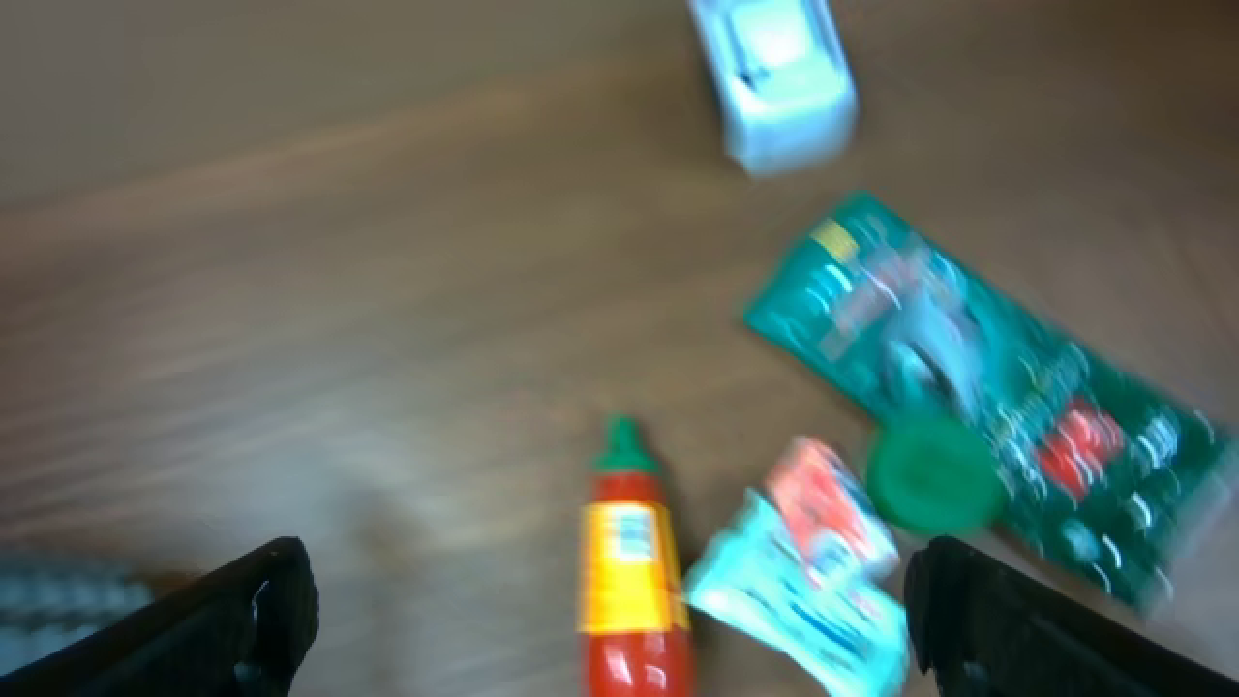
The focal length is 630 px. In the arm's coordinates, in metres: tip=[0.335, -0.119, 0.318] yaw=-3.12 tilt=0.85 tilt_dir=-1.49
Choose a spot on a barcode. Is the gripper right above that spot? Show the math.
Barcode: pixel (630, 531)
Going straight down, the gripper lands at: (653, 597)
Offset right in the picture ≈ -0.013 m
Offset up in the picture ≈ 0.036 m
Picture right, in the arm's axes = (cos(yaw), sin(yaw)) = (cos(-3.12), sin(-3.12)) = (-1.000, -0.022)
Picture up, in the arm's axes = (-sin(yaw), cos(yaw)) = (0.022, -1.000)
Move = offset right · picture right + offset up · picture up = -0.013 · (-1.000, -0.022) + 0.036 · (0.022, -1.000) = (0.014, -0.036) m
Goal = tip + move = (0.335, -0.119) + (0.014, -0.036) = (0.349, -0.155) m
Length of the move = √(0.014² + (-0.036)²) = 0.039 m
Lined up (within 0.02 m)? 0.039 ≥ 0.02, so no
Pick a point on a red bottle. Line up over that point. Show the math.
Red bottle: pixel (634, 616)
Going straight down, the gripper lands at: (653, 597)
Offset right in the picture ≈ -0.010 m
Offset up in the picture ≈ -0.010 m
Picture right, in the arm's axes = (cos(yaw), sin(yaw)) = (cos(-3.12), sin(-3.12)) = (-1.000, -0.022)
Picture up, in the arm's axes = (-sin(yaw), cos(yaw)) = (0.022, -1.000)
Move = offset right · picture right + offset up · picture up = -0.010 · (-1.000, -0.022) + (-0.010) · (0.022, -1.000) = (0.010, 0.010) m
Goal = tip + move = (0.335, -0.119) + (0.010, 0.010) = (0.345, -0.109) m
Length of the move = √(0.010² + 0.010²) = 0.014 m
Lined up before the move (within 0.02 m)? 0.014 < 0.02, so yes
